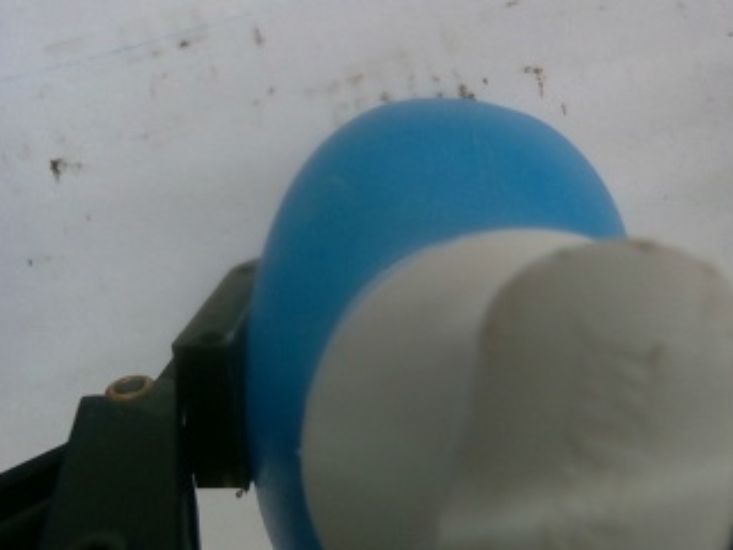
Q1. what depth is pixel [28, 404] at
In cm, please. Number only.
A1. 21.9

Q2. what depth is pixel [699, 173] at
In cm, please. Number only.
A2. 22.6

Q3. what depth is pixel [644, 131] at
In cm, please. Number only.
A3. 22.4

